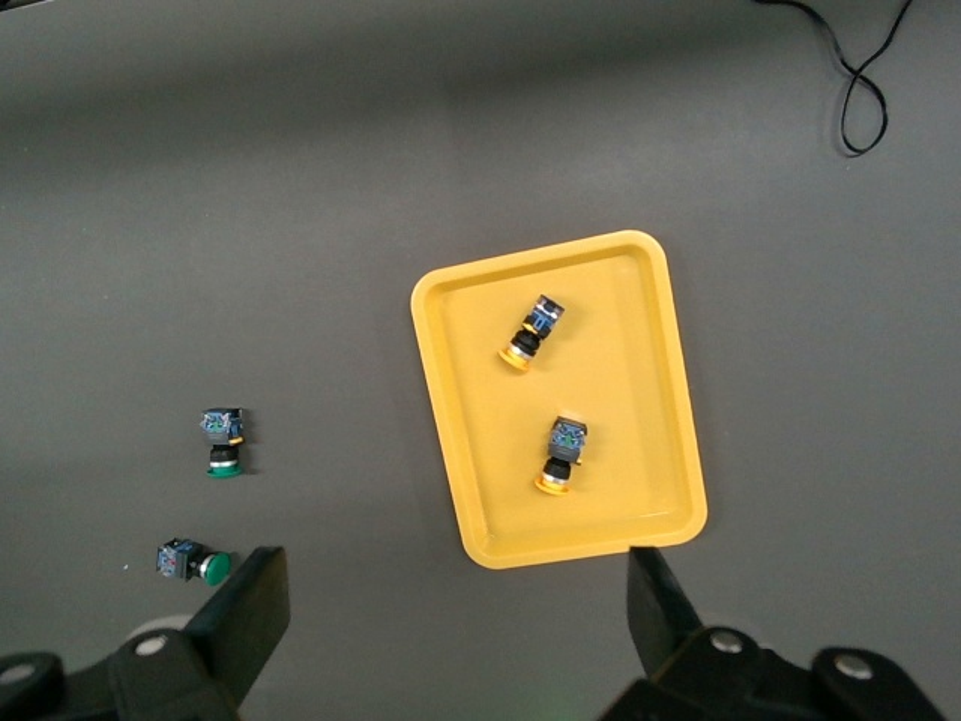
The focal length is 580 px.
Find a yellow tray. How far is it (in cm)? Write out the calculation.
Pixel: (608, 367)
Endpoints: (531, 249), (592, 554)
Apparent span = sqrt((592 - 531)^2 + (554 - 249)^2) = 311 px
Actual span: about 33.1 cm
Depth = focal length * actual span / apparent span = 580 * 33.1 / 311 = 61.7 cm
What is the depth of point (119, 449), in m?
0.717
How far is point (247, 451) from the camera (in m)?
0.695
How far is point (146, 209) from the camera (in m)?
0.669
